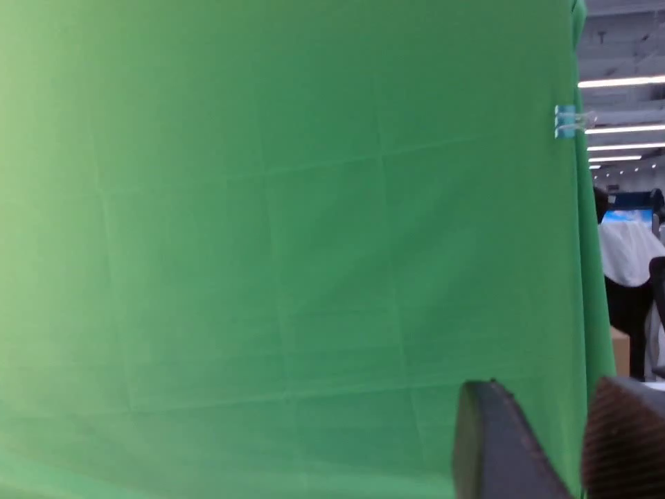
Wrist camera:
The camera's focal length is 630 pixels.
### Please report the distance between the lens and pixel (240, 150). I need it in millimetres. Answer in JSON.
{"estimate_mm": 687}

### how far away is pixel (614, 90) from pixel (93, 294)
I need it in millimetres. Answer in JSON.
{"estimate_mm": 5451}

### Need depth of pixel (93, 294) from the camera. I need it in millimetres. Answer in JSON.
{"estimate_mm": 722}

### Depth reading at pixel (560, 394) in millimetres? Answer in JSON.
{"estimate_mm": 669}

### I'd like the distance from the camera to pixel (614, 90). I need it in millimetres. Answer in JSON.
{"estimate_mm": 5310}

